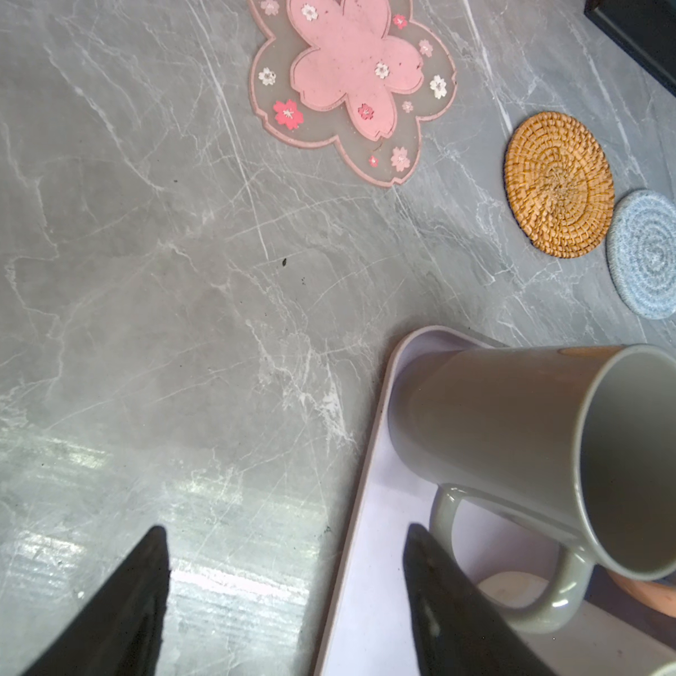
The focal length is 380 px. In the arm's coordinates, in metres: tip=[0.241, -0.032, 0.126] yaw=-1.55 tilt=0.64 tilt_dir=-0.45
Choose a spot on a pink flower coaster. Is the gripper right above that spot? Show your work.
Pink flower coaster: at (351, 76)
Spot straight below the gripper: (213, 453)
Error right in the picture: about 0.084 m
Error up in the picture: about 0.218 m
Picture right, in the arm's axes = (cos(yaw), sin(yaw)) = (cos(-1.55), sin(-1.55)) = (0.021, -1.000)
Picture up, in the arm's axes = (-sin(yaw), cos(yaw)) = (1.000, 0.021)
Move = error right * picture right + error up * picture up = 0.084 * (0.021, -1.000) + 0.218 * (1.000, 0.021) = (0.220, -0.079) m
Target = tip + move = (0.241, -0.032) + (0.220, -0.079) = (0.461, -0.111) m
Distance to move = sqrt(0.220^2 + (-0.079)^2) = 0.234 m
Lined up (within 0.02 m)? 0.234 >= 0.02, so no
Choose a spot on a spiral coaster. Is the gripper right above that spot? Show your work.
Spiral coaster: at (648, 245)
Spot straight below the gripper: (213, 453)
Error right in the picture: about 0.364 m
Error up in the picture: about 0.140 m
Picture right, in the arm's axes = (cos(yaw), sin(yaw)) = (cos(-1.55), sin(-1.55)) = (0.021, -1.000)
Picture up, in the arm's axes = (-sin(yaw), cos(yaw)) = (1.000, 0.021)
Move = error right * picture right + error up * picture up = 0.364 * (0.021, -1.000) + 0.140 * (1.000, 0.021) = (0.148, -0.361) m
Target = tip + move = (0.241, -0.032) + (0.148, -0.361) = (0.389, -0.393) m
Distance to move = sqrt(0.148^2 + (-0.361)^2) = 0.390 m
Lined up (within 0.02 m)? 0.390 >= 0.02, so no
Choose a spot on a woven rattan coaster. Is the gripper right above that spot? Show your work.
Woven rattan coaster: at (557, 177)
Spot straight below the gripper: (213, 453)
Error right in the picture: about 0.261 m
Error up in the picture: about 0.182 m
Picture right, in the arm's axes = (cos(yaw), sin(yaw)) = (cos(-1.55), sin(-1.55)) = (0.021, -1.000)
Picture up, in the arm's axes = (-sin(yaw), cos(yaw)) = (1.000, 0.021)
Move = error right * picture right + error up * picture up = 0.261 * (0.021, -1.000) + 0.182 * (1.000, 0.021) = (0.187, -0.257) m
Target = tip + move = (0.241, -0.032) + (0.187, -0.257) = (0.428, -0.289) m
Distance to move = sqrt(0.187^2 + (-0.257)^2) = 0.318 m
Lined up (within 0.02 m)? 0.318 >= 0.02, so no
